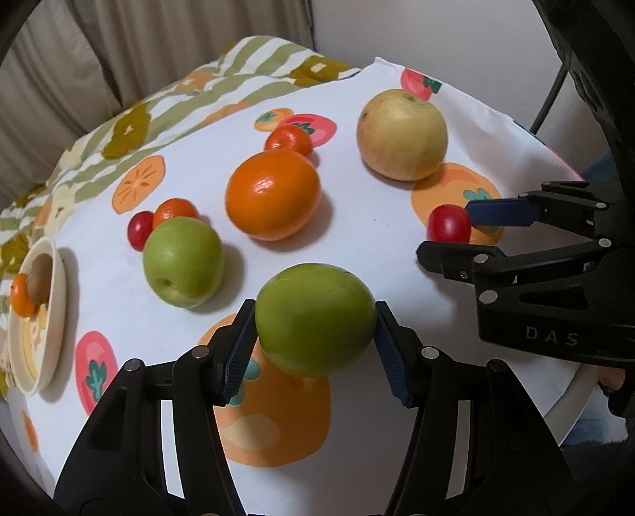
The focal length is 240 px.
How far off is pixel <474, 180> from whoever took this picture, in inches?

6.9

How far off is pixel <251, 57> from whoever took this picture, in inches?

28.3

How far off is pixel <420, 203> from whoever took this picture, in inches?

6.6

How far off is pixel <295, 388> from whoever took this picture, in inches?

4.6

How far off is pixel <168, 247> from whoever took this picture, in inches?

4.4

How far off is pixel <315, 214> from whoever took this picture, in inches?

6.7

